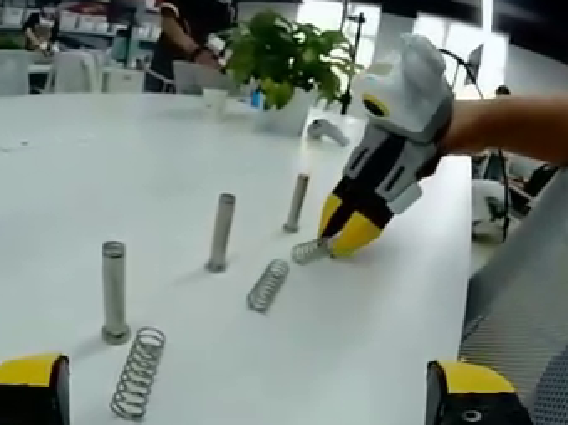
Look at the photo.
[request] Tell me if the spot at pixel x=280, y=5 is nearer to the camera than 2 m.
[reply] No
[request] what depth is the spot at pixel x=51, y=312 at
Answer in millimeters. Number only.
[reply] 172
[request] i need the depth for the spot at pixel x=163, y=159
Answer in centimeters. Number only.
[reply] 50.6
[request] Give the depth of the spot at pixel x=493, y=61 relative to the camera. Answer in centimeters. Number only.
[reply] 385.1
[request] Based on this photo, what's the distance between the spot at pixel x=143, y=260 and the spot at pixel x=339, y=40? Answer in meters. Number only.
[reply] 0.772
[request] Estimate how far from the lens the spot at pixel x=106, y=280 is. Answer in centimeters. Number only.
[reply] 15.3
